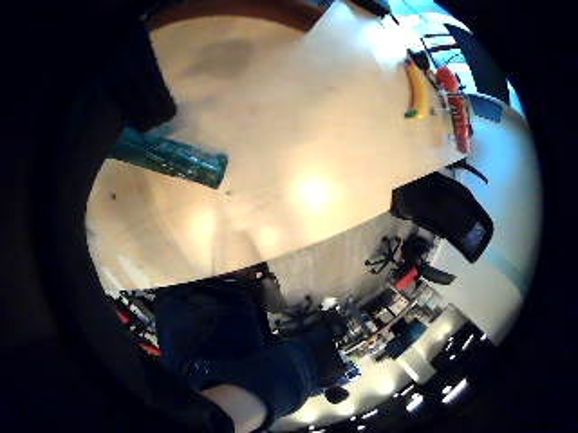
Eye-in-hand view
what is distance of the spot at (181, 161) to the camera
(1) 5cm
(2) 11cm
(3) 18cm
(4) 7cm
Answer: 4
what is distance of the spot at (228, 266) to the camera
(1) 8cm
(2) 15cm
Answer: 2
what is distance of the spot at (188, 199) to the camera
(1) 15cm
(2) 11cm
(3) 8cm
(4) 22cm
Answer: 2
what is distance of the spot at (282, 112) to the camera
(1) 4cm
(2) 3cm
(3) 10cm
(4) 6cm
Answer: 3
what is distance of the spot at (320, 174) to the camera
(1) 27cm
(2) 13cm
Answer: 2
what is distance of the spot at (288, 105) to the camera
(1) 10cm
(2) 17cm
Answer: 1
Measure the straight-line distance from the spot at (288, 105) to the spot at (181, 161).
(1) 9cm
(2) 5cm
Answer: 1
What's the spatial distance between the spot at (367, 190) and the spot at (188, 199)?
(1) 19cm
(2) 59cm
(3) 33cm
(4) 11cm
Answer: 1
